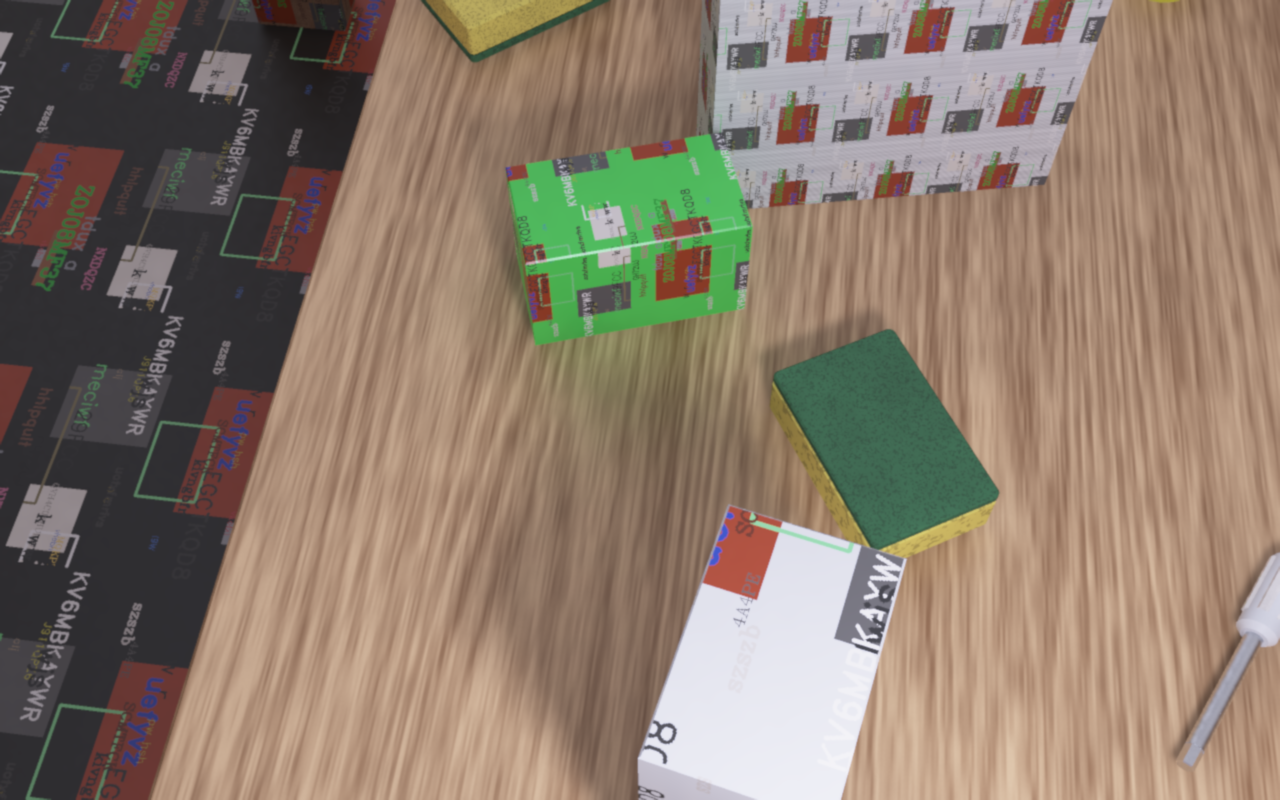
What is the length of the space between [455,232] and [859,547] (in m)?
0.379

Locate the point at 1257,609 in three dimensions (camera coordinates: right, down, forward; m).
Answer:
(0.287, 0.097, 0.650)

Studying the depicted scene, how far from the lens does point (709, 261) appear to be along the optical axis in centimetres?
71.9

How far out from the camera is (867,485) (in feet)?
2.198

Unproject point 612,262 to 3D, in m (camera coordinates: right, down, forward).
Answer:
(-0.014, -0.069, 0.703)

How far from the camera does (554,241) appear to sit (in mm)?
696

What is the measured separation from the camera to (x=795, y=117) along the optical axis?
73.8cm

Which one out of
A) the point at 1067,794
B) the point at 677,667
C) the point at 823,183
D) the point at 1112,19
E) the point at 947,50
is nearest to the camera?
the point at 677,667

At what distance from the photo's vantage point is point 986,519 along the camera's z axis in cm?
68.7

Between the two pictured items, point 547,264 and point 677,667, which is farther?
point 547,264

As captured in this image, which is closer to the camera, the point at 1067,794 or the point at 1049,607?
the point at 1067,794

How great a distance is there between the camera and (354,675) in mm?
654

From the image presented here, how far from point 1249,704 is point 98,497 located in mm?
1343

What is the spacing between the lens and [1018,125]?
76.1 centimetres

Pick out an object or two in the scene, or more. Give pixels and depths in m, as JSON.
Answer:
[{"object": "sponge", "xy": [882, 447], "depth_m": 0.681}]

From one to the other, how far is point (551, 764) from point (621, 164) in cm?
30.2

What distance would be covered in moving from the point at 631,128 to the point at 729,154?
0.123m

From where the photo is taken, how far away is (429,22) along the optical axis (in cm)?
88.0
